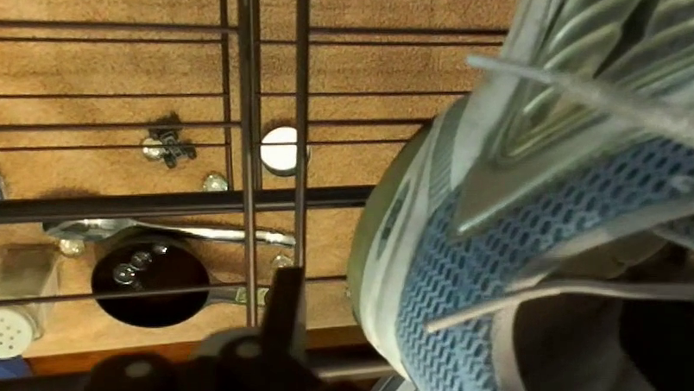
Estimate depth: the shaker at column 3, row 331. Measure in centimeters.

43.0 cm

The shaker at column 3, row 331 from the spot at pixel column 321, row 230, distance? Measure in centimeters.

26.1 cm

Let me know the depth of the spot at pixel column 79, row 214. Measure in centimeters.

37.2 cm

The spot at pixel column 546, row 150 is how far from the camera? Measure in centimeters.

15.8 cm

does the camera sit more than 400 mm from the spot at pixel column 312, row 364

nope

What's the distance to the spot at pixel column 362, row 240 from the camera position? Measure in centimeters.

21.5 cm

